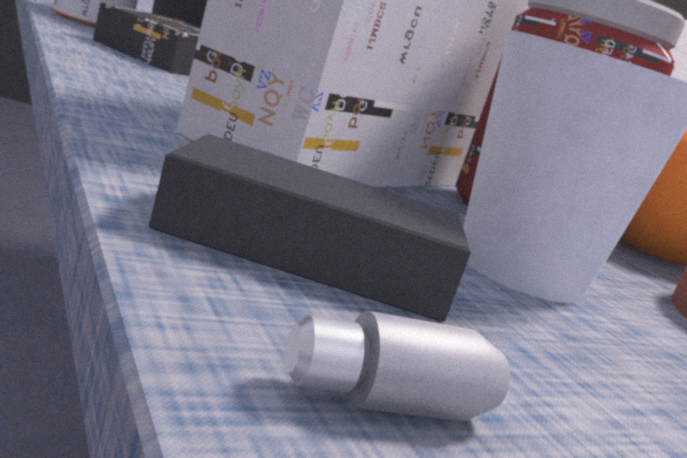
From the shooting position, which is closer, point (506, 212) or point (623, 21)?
point (506, 212)

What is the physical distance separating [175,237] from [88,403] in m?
0.057

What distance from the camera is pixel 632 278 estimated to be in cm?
32.1

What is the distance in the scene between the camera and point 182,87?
0.440 meters

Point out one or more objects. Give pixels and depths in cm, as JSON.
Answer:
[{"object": "cup", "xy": [566, 163], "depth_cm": 23.1}]

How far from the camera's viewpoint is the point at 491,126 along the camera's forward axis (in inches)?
9.93

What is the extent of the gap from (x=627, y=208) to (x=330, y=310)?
11.8 centimetres

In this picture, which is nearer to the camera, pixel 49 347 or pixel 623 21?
pixel 623 21

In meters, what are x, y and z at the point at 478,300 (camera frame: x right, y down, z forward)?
(0.043, 0.023, 0.227)

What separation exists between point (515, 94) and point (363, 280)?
0.090 metres

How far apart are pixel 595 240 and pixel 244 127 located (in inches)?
5.69

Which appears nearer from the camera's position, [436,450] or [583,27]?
[436,450]

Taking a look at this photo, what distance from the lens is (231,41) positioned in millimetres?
295

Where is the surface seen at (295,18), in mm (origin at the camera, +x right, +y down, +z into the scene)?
(-18, -81, 275)

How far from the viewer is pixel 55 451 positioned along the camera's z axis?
1.016 meters

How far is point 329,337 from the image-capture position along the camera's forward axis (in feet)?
0.434

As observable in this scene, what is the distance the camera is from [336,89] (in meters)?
0.281

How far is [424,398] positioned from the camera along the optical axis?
13.6 centimetres
